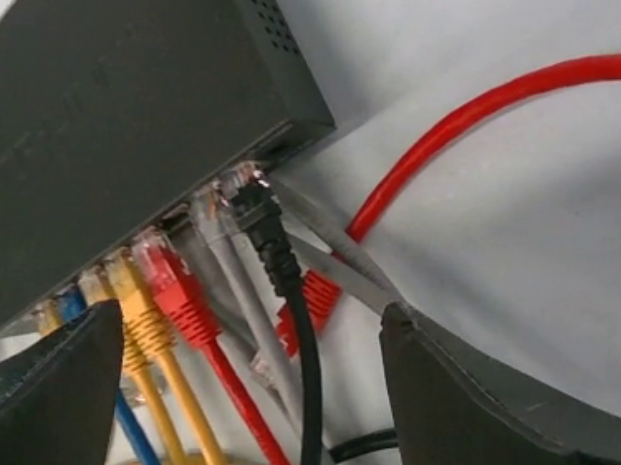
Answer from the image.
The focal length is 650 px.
Query: Distance of the surface at x=608, y=227 from the lens, in mm? Answer in JSON.
Result: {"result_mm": 162}
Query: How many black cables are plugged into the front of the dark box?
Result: One black cable
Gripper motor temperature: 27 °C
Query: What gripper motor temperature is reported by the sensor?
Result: 27 °C
Query: Could you work out the distance between the surface at x=328, y=52 and the surface at x=530, y=459, in mm? Answer in JSON.
Result: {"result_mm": 146}
Query: Distance of the surface at x=436, y=171 relative to the plugs located at x=163, y=283, in mm? Answer in JSON.
Result: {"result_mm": 91}
Query: Can you tell if the plugs located at x=163, y=283 is more than 90mm away from the camera? Answer in JSON.
Result: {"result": true}
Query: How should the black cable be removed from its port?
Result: Press the locking tab on its connector and pull the connector straight out, rather than tugging on the cable.
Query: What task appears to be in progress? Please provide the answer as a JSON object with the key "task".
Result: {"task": "plugging in or unplugging network cables at a dark box"}
